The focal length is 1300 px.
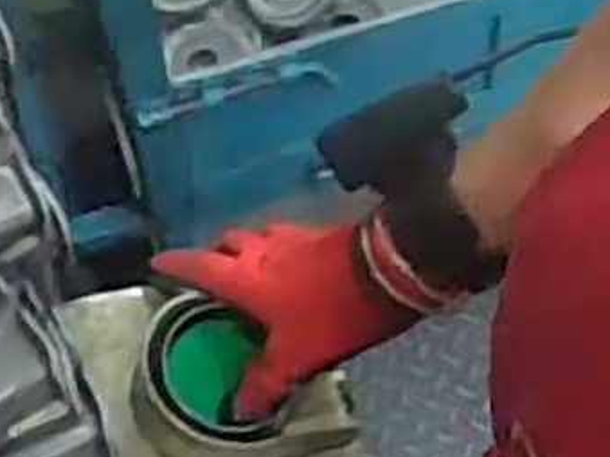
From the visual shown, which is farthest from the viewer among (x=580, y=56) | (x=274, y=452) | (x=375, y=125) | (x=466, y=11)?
(x=466, y=11)

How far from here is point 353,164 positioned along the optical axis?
584 mm

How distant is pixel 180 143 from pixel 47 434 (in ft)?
1.62

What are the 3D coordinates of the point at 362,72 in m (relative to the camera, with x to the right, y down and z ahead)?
(0.046, -0.126, 1.041)

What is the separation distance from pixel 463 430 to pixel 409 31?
0.33 m

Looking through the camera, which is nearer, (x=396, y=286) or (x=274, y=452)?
(x=396, y=286)

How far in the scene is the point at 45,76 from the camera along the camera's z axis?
198.0 cm

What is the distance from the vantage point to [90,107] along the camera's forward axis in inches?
79.31

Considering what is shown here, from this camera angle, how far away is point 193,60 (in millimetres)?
1192

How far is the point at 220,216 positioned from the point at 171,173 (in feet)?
0.30

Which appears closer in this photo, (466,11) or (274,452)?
(274,452)

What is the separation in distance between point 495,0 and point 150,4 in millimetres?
356

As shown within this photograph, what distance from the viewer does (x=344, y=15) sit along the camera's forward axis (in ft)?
3.94

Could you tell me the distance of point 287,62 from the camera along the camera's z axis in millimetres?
1001

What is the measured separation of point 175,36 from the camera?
1.18 m

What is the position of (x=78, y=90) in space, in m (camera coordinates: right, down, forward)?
(-0.353, -0.214, 2.004)

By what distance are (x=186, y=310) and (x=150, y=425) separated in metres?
0.06

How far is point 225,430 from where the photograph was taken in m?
0.63

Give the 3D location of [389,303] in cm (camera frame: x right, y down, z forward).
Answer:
(3.9, 3.4, 59.9)

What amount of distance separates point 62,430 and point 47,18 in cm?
147.2

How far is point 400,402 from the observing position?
0.85 metres

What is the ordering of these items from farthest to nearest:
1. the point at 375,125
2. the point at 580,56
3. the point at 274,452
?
1. the point at 274,452
2. the point at 375,125
3. the point at 580,56

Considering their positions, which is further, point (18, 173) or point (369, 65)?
point (369, 65)
